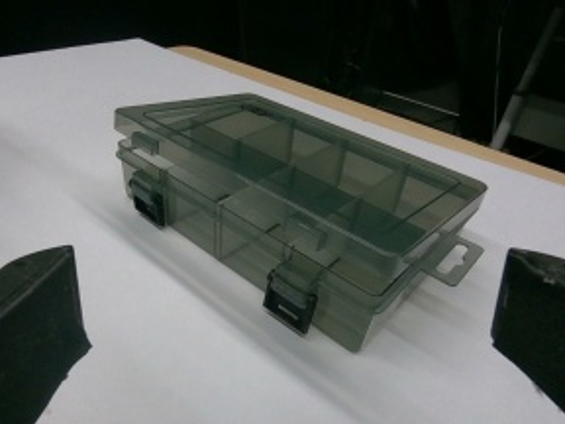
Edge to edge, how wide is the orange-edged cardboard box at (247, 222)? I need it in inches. I don't see the orange-edged cardboard box anywhere in the frame.
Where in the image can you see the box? (297, 211)
